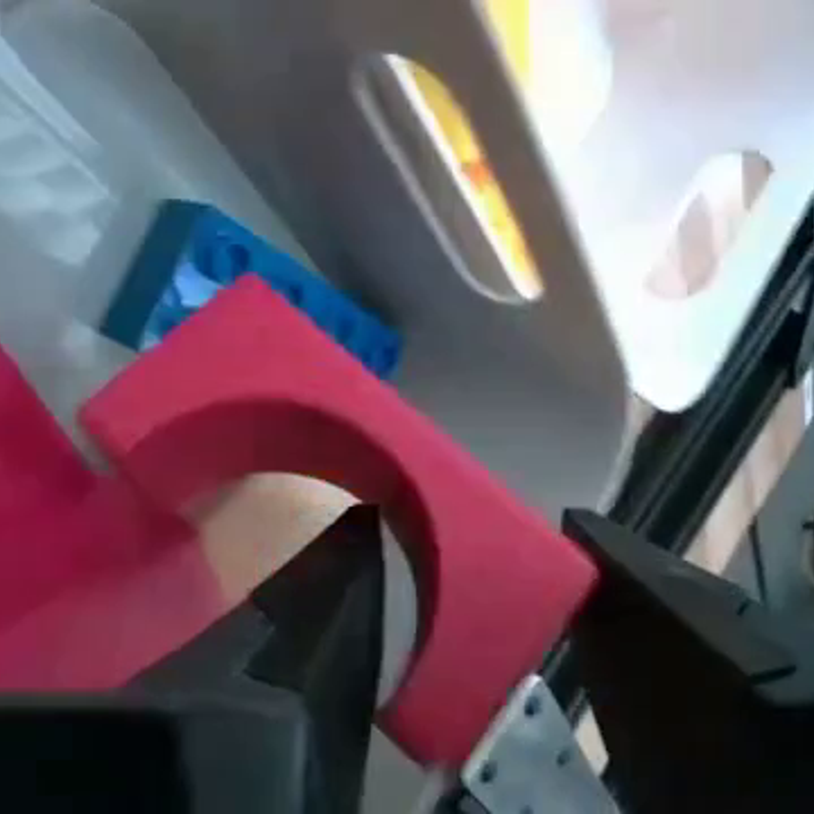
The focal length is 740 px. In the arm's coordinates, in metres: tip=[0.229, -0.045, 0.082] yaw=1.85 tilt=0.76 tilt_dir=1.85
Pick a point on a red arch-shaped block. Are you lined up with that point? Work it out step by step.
Red arch-shaped block: pixel (308, 430)
Spot straight below the gripper: (196, 396)
Offset right in the picture ≈ -0.023 m, after correcting for the viewing angle (in raw pixels, the point is right of the landing spot)
Offset up in the picture ≈ 0.020 m, after correcting for the viewing angle (in raw pixels, the point is below the landing spot)
Picture right, in the arm's axes = (cos(yaw), sin(yaw)) = (cos(1.85), sin(1.85)) = (-0.276, 0.961)
Picture up, in the arm's axes = (-sin(yaw), cos(yaw)) = (-0.961, -0.276)
Move = offset right * picture right + offset up * picture up = -0.023 * (-0.276, 0.961) + 0.020 * (-0.961, -0.276) = (-0.013, -0.028) m
New position = tip + move = (0.229, -0.045) + (-0.013, -0.028) = (0.216, -0.073) m
Distance to move = sqrt((-0.013)^2 + (-0.028)^2) = 0.031 m
Lined up (within 0.02 m)? 0.031 >= 0.02, so no
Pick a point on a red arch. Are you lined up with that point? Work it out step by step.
Red arch: pixel (464, 645)
Spot straight below the gripper: (196, 396)
Offset right in the picture ≈ -0.023 m, after correcting for the viewing angle (in raw pixels, the point is right of the landing spot)
Offset up in the picture ≈ 0.003 m
Picture right, in the arm's axes = (cos(yaw), sin(yaw)) = (cos(1.85), sin(1.85)) = (-0.276, 0.961)
Picture up, in the arm's axes = (-sin(yaw), cos(yaw)) = (-0.961, -0.276)
Move = offset right * picture right + offset up * picture up = -0.023 * (-0.276, 0.961) + 0.003 * (-0.961, -0.276) = (0.003, -0.023) m
New position = tip + move = (0.229, -0.045) + (0.003, -0.023) = (0.232, -0.068) m
Distance to move = sqrt(0.003^2 + (-0.023)^2) = 0.023 m
Lined up (within 0.02 m)? 0.023 >= 0.02, so no
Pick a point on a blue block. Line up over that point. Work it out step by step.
Blue block: pixel (179, 245)
Spot straight below the gripper: (196, 396)
Offset right in the picture ≈ -0.007 m
Offset up in the picture ≈ 0.036 m
Picture right, in the arm's axes = (cos(yaw), sin(yaw)) = (cos(1.85), sin(1.85)) = (-0.276, 0.961)
Picture up, in the arm's axes = (-sin(yaw), cos(yaw)) = (-0.961, -0.276)
Move = offset right * picture right + offset up * picture up = -0.007 * (-0.276, 0.961) + 0.036 * (-0.961, -0.276) = (-0.033, -0.017) m
New position = tip + move = (0.229, -0.045) + (-0.033, -0.017) = (0.196, -0.062) m
Distance to move = sqrt((-0.033)^2 + (-0.017)^2) = 0.037 m
Already lined up (within 0.02 m)? 0.037 >= 0.02, so no
